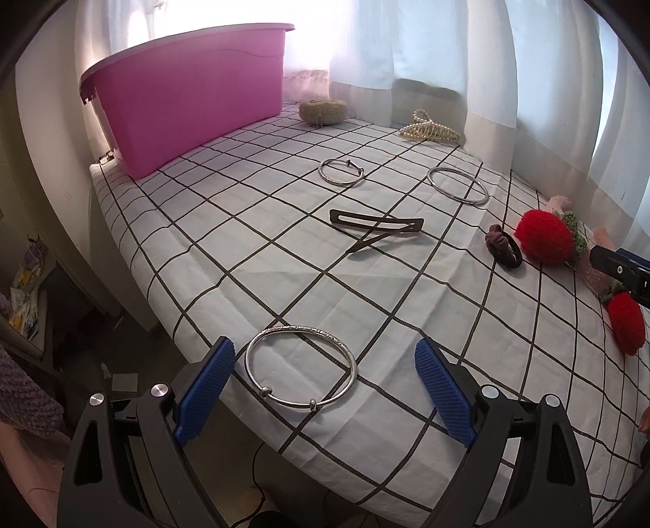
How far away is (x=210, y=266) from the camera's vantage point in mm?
151

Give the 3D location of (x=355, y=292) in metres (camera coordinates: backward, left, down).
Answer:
(-0.138, -0.017, 0.012)

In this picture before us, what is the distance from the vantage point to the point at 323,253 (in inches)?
6.24

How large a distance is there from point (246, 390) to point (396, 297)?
0.305ft

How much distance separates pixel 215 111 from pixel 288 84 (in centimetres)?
25.8

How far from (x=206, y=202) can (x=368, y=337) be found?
179mm

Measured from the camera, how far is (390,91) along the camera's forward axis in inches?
11.92

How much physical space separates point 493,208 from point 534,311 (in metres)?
0.118

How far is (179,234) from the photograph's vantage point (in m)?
0.173

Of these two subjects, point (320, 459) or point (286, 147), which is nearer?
point (320, 459)

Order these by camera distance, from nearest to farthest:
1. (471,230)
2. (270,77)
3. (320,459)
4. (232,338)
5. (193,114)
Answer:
(320,459) < (232,338) < (471,230) < (193,114) < (270,77)

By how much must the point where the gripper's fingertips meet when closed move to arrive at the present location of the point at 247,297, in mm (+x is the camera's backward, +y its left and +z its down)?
(-5, 44, -20)

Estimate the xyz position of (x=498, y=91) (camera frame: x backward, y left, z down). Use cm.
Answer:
(-18.3, -20.7, -21.6)

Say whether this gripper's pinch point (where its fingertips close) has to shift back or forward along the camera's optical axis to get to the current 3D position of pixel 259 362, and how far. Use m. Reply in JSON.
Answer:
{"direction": "back", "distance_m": 0.019}

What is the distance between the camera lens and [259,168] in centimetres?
24.0

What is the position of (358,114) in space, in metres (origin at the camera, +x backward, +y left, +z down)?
(-0.361, -0.057, -0.268)

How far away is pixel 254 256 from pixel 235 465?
2.585 feet

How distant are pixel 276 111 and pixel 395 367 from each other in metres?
0.450

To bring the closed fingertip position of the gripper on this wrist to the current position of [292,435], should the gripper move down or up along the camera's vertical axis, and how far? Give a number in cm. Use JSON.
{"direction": "down", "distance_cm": 3.7}

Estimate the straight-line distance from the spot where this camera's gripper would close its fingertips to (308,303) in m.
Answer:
0.020

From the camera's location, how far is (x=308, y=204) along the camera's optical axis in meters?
0.193

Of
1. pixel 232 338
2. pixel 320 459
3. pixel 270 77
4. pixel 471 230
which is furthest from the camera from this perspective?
pixel 270 77

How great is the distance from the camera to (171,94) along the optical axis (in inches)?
8.29

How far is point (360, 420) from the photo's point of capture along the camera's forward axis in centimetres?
9.4

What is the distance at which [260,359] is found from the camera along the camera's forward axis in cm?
11.3

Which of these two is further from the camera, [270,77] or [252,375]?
[270,77]

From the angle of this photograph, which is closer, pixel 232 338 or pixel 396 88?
pixel 232 338
